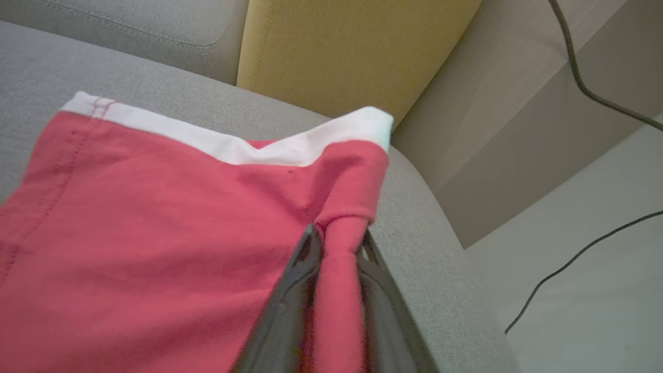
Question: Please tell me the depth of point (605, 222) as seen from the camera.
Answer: Approximately 14 in.

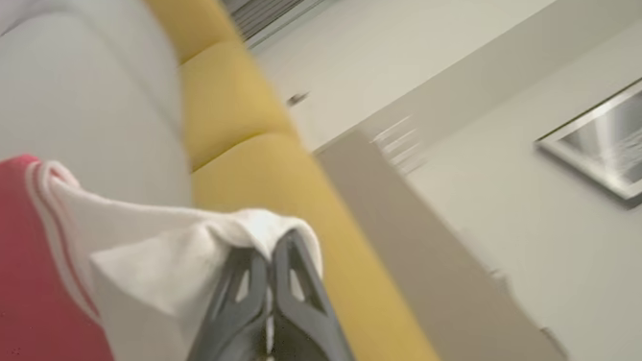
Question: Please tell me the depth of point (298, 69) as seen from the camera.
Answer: Approximately 98 in.

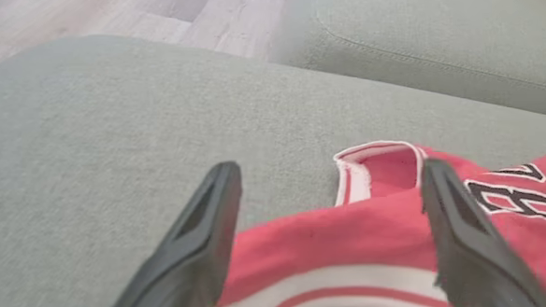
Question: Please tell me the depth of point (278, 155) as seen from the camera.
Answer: Approximately 12 in.

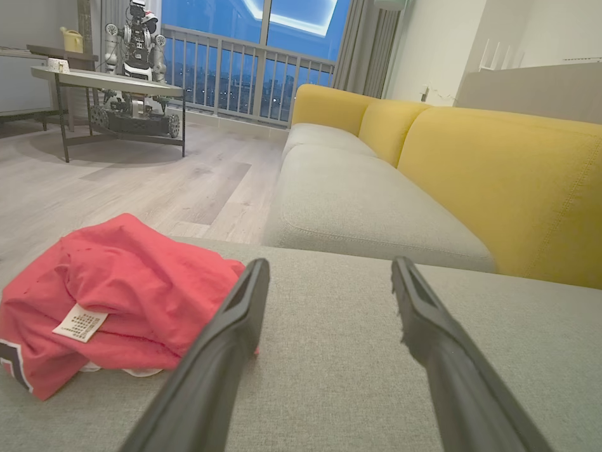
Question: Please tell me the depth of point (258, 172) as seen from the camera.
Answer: Approximately 82 in.

